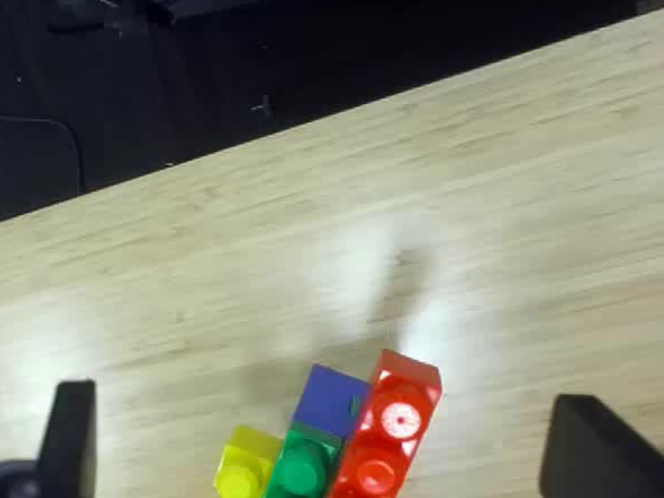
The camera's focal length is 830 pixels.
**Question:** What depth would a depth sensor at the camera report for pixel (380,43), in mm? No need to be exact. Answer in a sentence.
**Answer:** It's about 1399 mm away.

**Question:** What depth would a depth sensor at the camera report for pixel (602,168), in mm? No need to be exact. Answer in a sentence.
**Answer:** It's about 557 mm away.

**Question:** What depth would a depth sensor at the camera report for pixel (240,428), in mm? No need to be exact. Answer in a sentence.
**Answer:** It's about 557 mm away.

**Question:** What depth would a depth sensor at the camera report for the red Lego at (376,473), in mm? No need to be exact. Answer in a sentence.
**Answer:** It's about 428 mm away.

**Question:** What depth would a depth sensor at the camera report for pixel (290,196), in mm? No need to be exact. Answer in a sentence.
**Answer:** It's about 575 mm away.

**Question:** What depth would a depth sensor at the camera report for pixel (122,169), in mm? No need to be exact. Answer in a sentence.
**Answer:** It's about 1478 mm away.

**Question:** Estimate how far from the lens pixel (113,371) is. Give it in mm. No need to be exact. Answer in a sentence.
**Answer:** It's roughly 610 mm from the lens.

